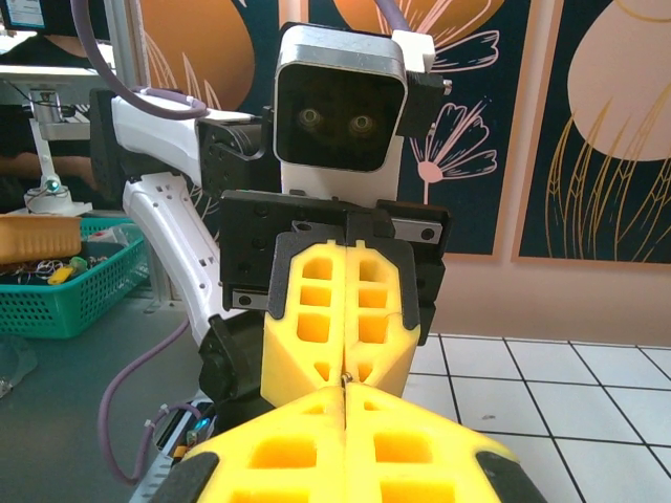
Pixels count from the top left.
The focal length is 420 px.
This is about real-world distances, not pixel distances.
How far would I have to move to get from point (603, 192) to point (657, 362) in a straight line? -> approx. 26.2 centimetres
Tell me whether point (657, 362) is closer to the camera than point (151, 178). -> nope
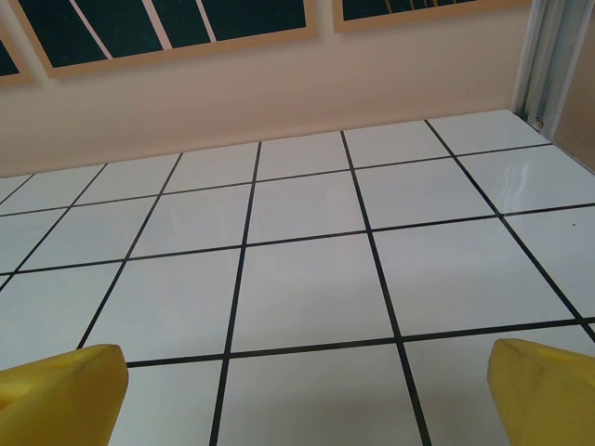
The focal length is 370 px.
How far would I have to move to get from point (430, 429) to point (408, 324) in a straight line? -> approx. 5.9 centimetres
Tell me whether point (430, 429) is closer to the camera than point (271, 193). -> yep
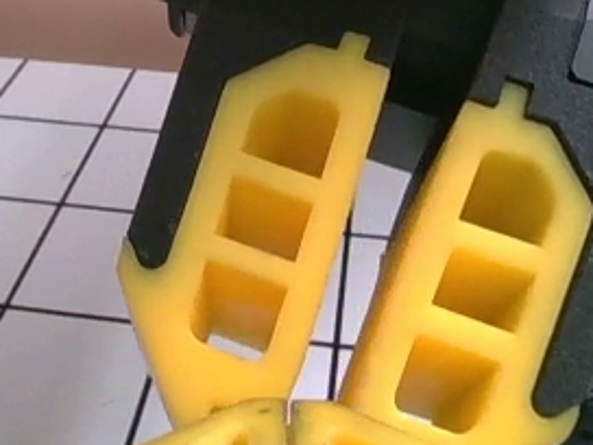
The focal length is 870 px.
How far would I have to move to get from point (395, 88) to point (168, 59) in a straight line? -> approx. 68.6 centimetres
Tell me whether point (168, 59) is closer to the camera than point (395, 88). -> nope
